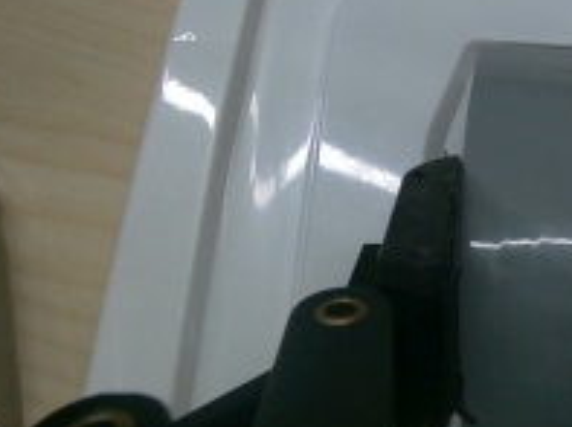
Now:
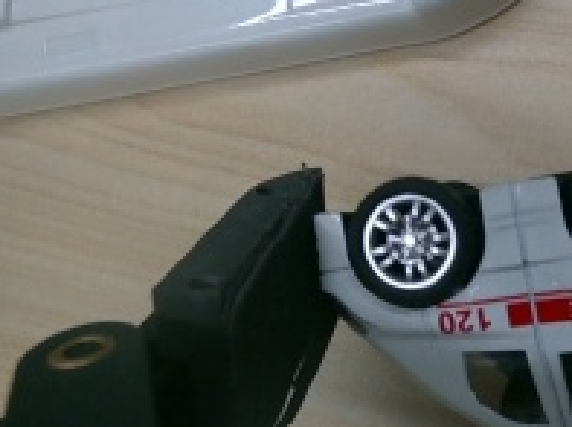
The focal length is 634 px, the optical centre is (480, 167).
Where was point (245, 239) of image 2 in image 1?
on the gripper
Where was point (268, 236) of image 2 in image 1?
on the gripper
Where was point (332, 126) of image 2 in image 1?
out of view
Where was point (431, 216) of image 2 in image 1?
moved
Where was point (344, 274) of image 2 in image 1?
moved
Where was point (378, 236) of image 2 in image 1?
out of view
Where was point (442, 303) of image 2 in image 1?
moved
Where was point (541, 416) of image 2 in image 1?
out of view
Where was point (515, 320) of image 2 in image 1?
out of view
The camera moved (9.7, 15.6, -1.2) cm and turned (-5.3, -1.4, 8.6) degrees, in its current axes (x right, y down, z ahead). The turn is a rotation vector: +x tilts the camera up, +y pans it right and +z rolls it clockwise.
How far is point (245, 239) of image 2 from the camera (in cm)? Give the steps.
Same point in image 1: it moves with the camera, so can't triangulate
Depth by eye ≈ 7.1 cm
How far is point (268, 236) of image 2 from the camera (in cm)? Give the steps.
Same point in image 1: it moves with the camera, so can't triangulate
Depth by eye ≈ 7.2 cm
